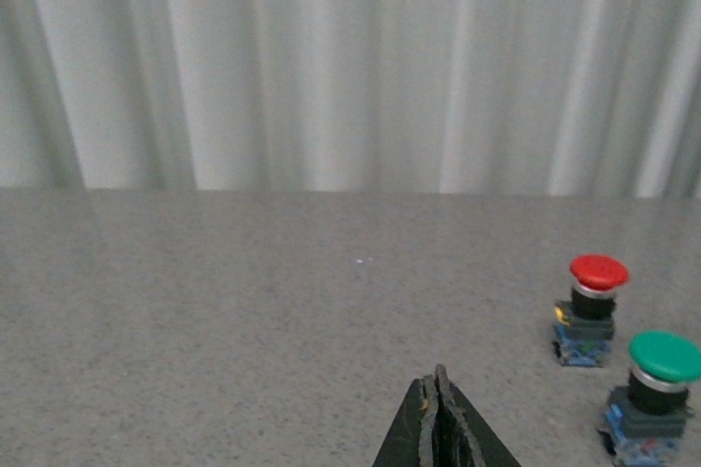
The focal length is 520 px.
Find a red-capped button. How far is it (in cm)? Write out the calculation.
Location: (598, 271)
Edge pixels: (571, 272), (628, 272)
Span in the image = 628 - 571 = 57 px
True span ≈ 3.8 cm
Depth = focal length * true span / span in the image = 520 * 3.8 / 57 = 34.7 cm
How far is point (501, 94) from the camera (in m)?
0.637
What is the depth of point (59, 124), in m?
0.683
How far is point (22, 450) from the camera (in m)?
0.309
